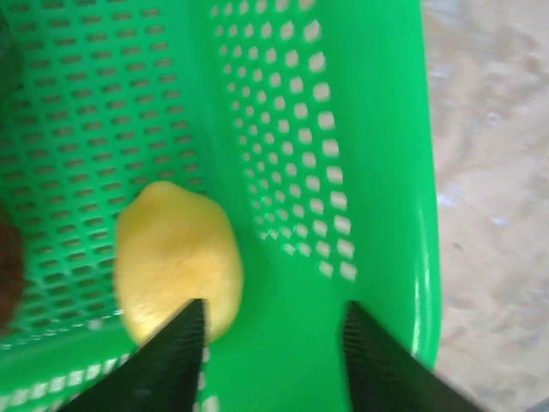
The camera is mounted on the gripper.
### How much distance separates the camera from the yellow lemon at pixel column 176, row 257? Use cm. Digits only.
12.5

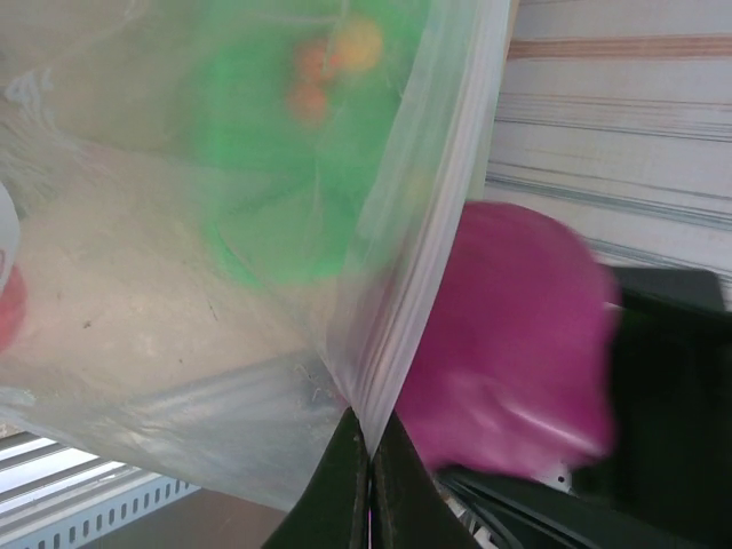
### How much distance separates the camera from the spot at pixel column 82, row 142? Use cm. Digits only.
30.9

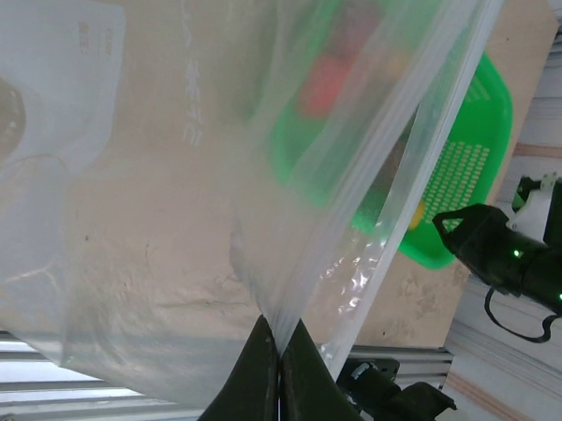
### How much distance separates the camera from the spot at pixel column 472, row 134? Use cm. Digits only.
49.7

